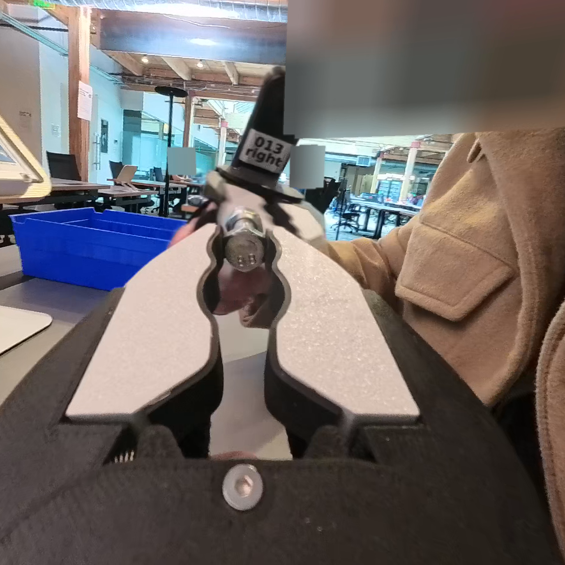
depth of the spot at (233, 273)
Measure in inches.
10.1in
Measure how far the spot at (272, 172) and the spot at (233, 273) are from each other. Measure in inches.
4.0in
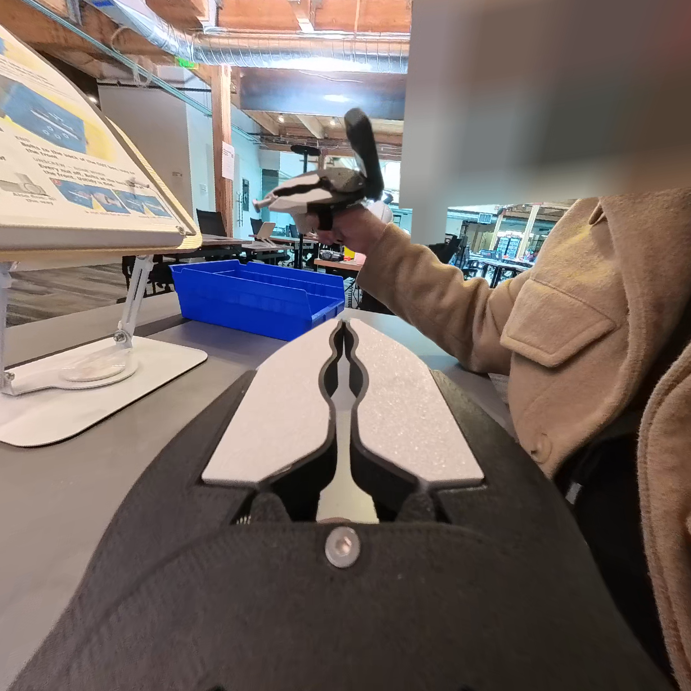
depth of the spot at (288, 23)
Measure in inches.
134.5in
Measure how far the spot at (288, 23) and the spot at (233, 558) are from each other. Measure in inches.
202.4in
